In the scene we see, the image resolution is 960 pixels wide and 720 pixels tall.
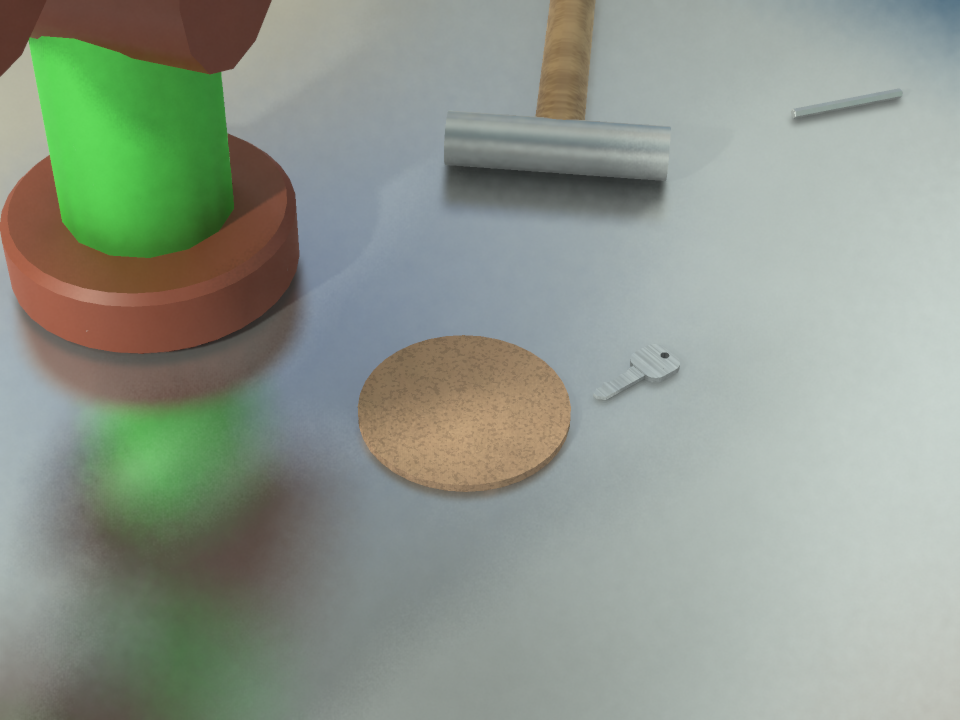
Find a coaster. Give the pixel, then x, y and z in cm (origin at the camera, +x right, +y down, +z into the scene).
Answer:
[464,413], at (-0.7, 2.3, 72.9)

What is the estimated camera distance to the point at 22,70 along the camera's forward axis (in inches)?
36.15

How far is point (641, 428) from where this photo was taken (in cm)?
73.1

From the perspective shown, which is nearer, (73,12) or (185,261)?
(73,12)

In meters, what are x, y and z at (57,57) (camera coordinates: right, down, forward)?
(-0.169, -0.121, 0.690)

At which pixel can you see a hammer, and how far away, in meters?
(560,118), 0.851 meters

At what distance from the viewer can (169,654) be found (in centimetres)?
64.0

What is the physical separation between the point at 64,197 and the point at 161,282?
59mm

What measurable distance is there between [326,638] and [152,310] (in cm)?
17.6

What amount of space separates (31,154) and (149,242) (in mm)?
152

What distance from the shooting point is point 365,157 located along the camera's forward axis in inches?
34.15

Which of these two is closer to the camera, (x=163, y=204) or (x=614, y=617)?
(x=614, y=617)

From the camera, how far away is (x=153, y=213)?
2.419 feet

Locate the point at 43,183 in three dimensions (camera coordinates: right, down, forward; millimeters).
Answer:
(-200, -81, 790)

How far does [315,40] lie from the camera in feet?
3.100

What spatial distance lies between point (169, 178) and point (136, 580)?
0.174 m

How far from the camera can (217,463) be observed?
0.711 meters

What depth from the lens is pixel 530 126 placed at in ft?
2.771

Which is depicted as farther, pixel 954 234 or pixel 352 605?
pixel 954 234
